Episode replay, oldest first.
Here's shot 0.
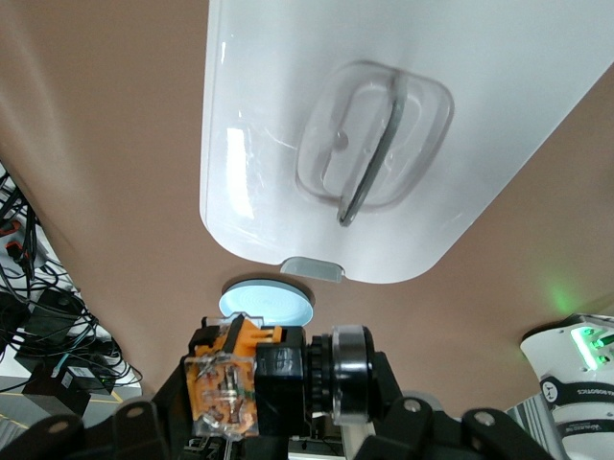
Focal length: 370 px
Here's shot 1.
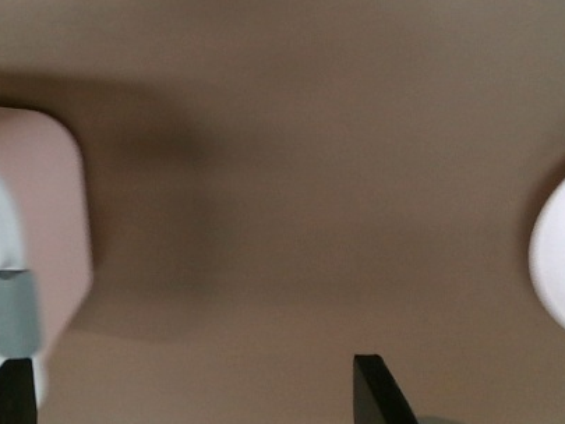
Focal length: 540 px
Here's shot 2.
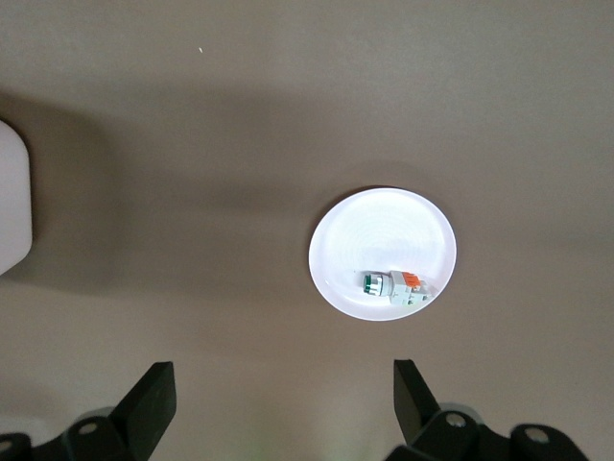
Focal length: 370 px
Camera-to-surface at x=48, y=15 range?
0.399 m.

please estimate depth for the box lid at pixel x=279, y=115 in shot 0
0.254 m.

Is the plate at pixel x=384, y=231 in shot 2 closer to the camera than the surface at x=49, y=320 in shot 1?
No.

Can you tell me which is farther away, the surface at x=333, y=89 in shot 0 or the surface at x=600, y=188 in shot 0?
The surface at x=600, y=188 in shot 0.

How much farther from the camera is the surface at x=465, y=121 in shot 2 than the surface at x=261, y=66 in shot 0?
0.196 m.

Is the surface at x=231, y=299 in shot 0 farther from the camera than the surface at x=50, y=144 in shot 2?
Yes.

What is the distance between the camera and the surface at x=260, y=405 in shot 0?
0.128 m.

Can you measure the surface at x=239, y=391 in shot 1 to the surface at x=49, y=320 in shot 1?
0.214 m.

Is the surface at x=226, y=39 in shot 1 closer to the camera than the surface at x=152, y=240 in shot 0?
Yes.

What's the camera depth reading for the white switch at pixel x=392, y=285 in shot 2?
0.467 m.

